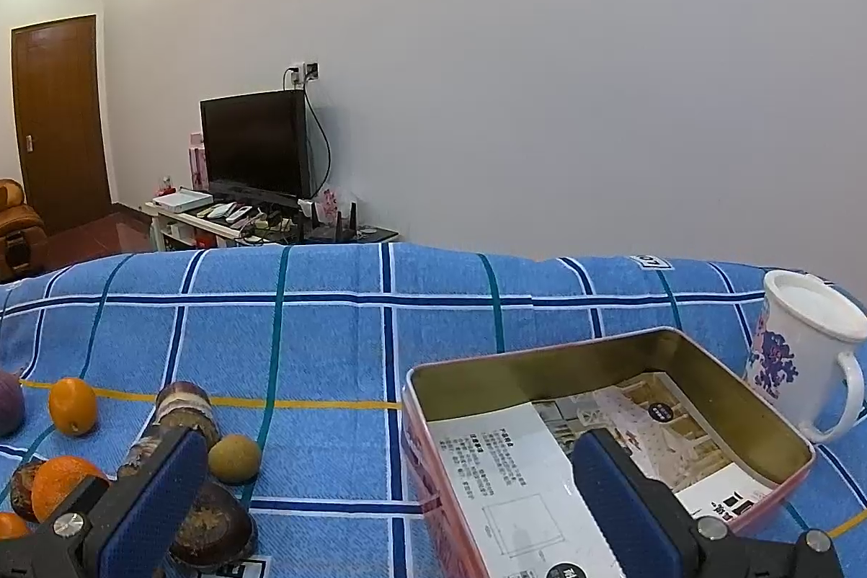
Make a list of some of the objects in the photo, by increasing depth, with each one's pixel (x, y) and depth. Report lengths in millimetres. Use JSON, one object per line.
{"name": "dark brown vegetable", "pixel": [218, 530], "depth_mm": 165}
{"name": "small brown round fruit", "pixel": [236, 459], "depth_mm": 211}
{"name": "dark brown vegetable", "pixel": [181, 403], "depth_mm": 224}
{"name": "orange fruit", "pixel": [72, 403], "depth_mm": 229}
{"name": "black television", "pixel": [256, 142], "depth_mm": 1774}
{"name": "brown wooden door", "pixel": [58, 129], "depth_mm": 3070}

